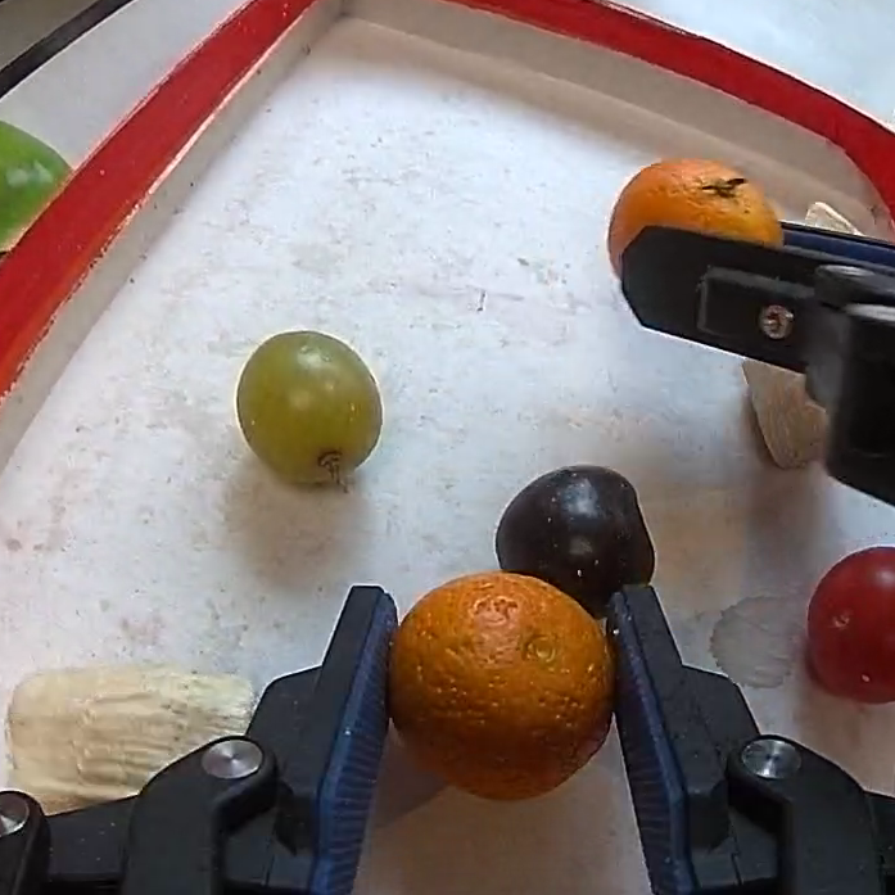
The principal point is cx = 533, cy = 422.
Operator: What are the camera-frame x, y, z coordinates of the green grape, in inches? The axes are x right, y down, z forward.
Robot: (-1.3, 0.0, 5.2)
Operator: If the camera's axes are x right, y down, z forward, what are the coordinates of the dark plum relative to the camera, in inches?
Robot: (0.5, 0.8, 5.2)
